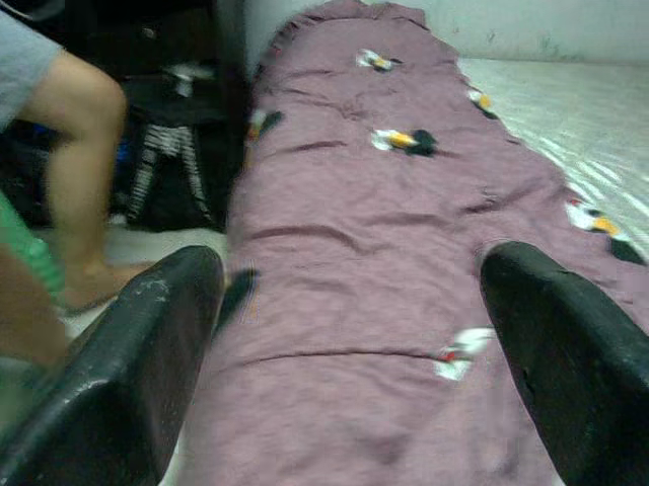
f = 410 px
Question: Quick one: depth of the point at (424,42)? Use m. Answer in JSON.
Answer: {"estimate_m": 1.166}

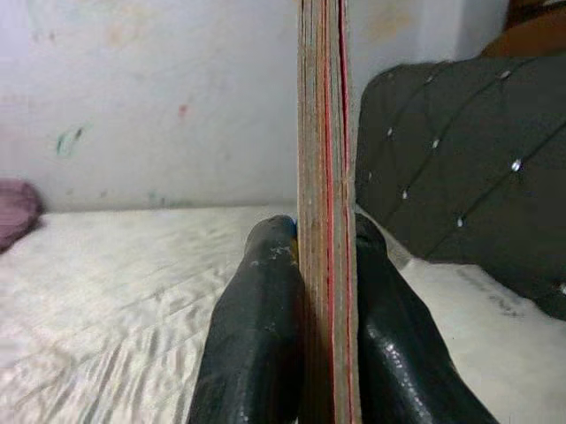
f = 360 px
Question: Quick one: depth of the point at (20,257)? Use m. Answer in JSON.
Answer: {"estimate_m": 1.046}

